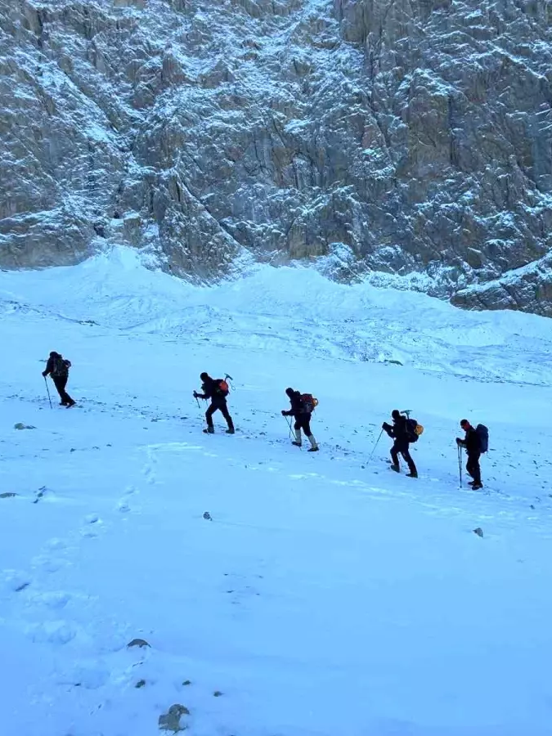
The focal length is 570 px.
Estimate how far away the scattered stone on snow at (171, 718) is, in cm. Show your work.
Endpoints: (160, 715), (188, 714)
Real size ~ 16.9 cm
Size in pixels = sqrt((188 - 160)**2 + (715 - 714)**2) = 28 px
Depth = focal length * real size / size in pixels = 570 * 16.9 / 28 = 344.0 cm
